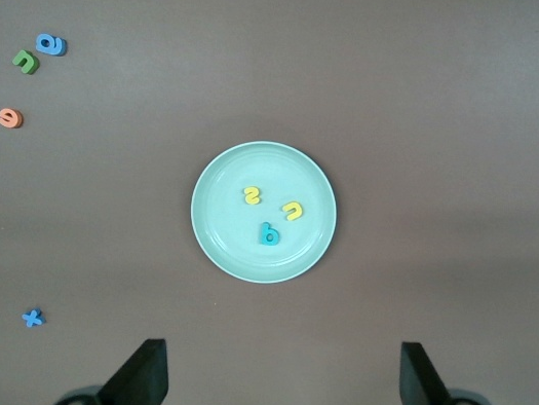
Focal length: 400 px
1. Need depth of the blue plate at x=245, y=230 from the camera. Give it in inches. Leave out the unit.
22.3
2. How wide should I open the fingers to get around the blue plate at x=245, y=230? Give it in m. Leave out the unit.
0.199
